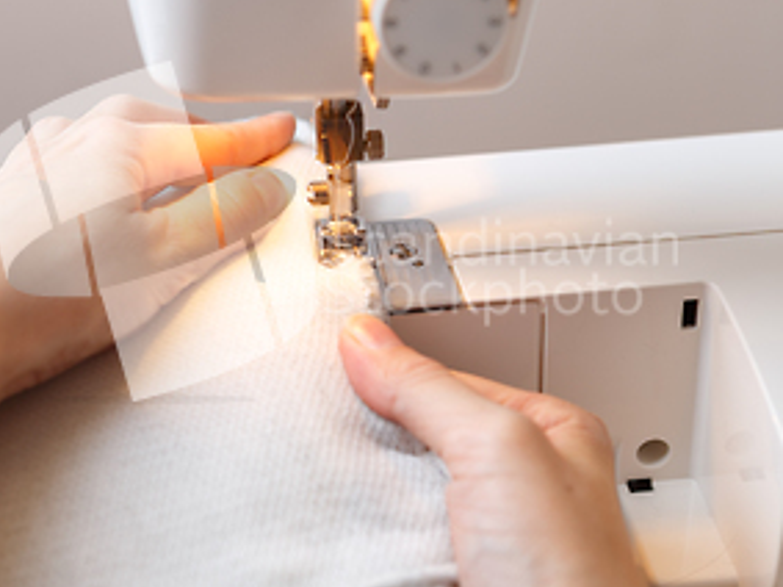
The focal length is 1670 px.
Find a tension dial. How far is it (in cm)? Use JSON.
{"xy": [441, 17], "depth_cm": 46.4}
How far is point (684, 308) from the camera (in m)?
0.531
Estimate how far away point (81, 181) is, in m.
0.531
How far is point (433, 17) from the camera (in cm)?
46.4
